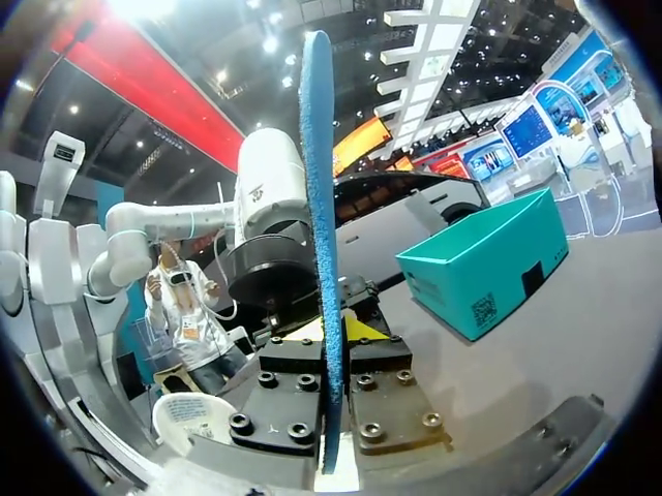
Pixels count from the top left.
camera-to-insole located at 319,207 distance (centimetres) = 8
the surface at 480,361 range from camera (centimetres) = 21
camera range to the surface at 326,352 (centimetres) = 8
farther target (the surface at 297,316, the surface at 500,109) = surface at 500,109
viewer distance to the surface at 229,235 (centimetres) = 64
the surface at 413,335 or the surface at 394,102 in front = surface at 413,335
